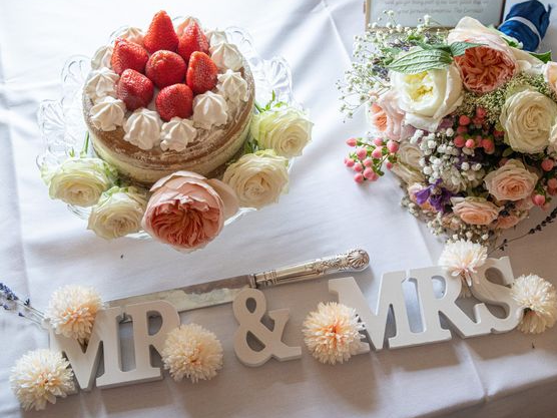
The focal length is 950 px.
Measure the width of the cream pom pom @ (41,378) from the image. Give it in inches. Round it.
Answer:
~2 in
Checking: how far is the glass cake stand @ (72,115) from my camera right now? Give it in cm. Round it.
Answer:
~94 cm
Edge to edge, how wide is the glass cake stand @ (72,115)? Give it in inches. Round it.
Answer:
~10 in
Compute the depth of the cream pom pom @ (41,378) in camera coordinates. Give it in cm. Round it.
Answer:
~83 cm
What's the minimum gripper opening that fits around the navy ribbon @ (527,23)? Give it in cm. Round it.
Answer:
~5 cm
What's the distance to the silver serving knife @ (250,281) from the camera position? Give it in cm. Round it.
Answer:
~90 cm
